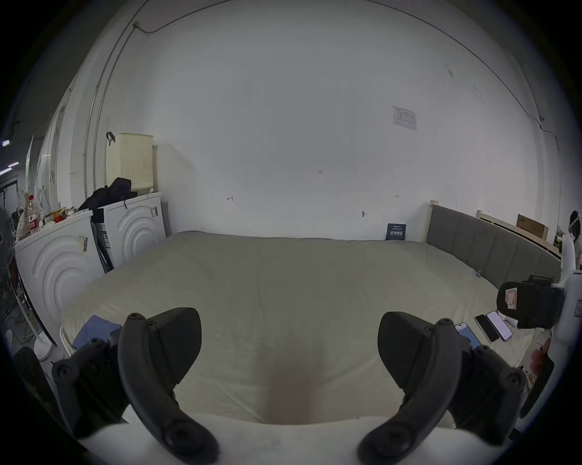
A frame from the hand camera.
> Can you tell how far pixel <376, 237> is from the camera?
123.4 cm
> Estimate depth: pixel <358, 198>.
116.0 cm
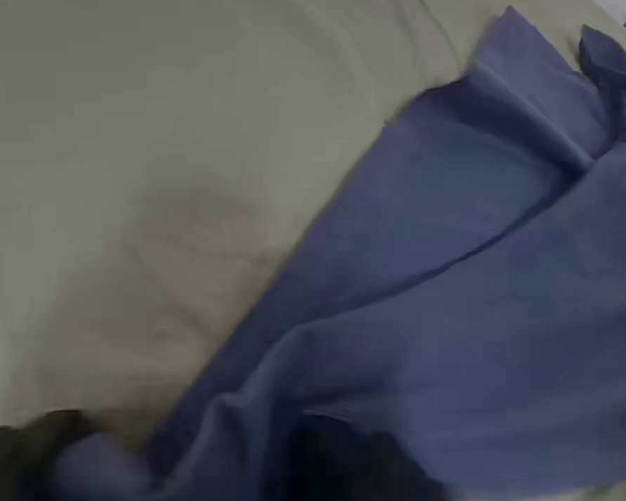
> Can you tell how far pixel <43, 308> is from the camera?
10.1 cm
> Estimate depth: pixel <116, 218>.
11.9 cm
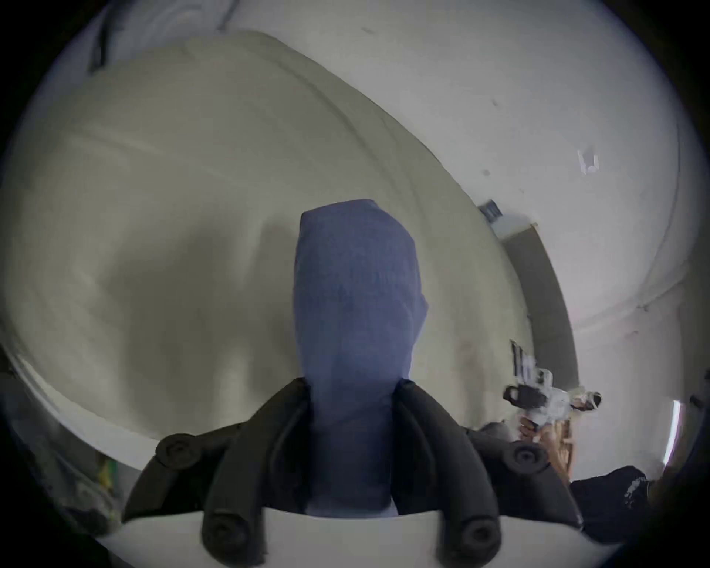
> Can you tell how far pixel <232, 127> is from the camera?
20.0 cm
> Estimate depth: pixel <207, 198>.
16.0 cm
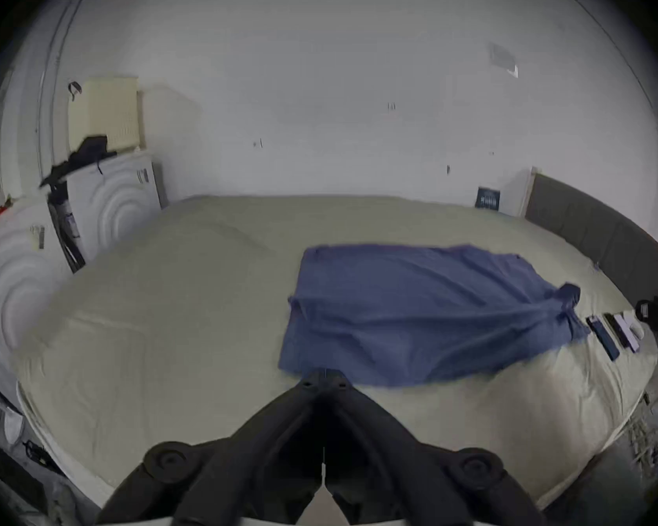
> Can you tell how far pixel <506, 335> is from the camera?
27.5 cm
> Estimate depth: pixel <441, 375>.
23.8 cm
